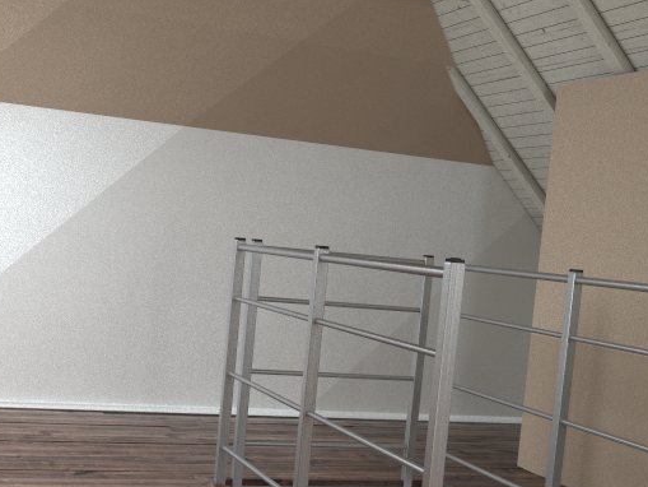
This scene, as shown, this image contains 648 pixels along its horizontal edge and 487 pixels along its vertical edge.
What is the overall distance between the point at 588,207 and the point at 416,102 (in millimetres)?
1317

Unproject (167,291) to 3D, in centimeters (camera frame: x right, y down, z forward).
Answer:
(-71, 22, 508)

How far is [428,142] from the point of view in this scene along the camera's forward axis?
5.46 metres

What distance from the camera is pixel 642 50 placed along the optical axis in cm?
404

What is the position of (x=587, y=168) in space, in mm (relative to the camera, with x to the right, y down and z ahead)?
(1000, -280, 4262)

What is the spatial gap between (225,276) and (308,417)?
7.38ft

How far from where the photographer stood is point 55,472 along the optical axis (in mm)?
3669

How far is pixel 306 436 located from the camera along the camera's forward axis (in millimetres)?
2988

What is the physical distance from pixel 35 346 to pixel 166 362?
0.59m

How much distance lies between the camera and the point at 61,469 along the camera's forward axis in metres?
3.71

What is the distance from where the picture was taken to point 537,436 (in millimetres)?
4396

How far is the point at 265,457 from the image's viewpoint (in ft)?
13.9

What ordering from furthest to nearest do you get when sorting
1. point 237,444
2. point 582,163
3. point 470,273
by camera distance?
point 470,273 → point 582,163 → point 237,444

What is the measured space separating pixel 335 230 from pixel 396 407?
0.94 metres

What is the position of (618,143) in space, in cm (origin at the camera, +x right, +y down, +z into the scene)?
(107, -36, 410)

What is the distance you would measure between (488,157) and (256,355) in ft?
5.00

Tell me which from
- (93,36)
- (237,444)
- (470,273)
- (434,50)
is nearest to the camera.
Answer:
(237,444)

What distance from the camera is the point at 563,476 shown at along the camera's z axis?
4.20 meters

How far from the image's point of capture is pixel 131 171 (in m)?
5.01

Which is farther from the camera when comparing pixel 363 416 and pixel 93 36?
pixel 363 416

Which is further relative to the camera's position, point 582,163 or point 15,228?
point 15,228

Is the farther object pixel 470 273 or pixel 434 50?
pixel 470 273

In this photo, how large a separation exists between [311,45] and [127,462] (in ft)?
6.72
